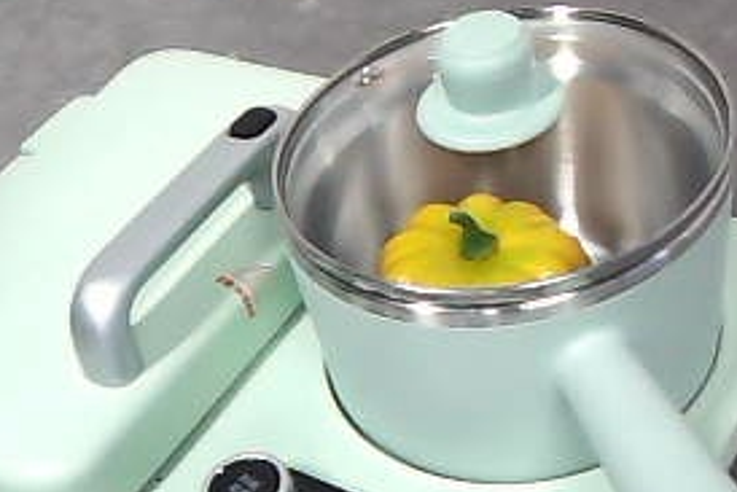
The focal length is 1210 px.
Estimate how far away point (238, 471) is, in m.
0.44
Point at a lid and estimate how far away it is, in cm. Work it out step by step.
Pixel: (593, 116)
Edges: (278, 186), (731, 145)
Size in the image = √((731 − 278)² + (186 − 145)²) = 455 px
Actual size ≈ 15.0 cm
Distance from the camera = focal length × actual size ÷ size in the image = 1210 × 15.0 ÷ 455 = 39.9 cm
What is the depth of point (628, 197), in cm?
42.9
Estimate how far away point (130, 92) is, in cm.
59.3
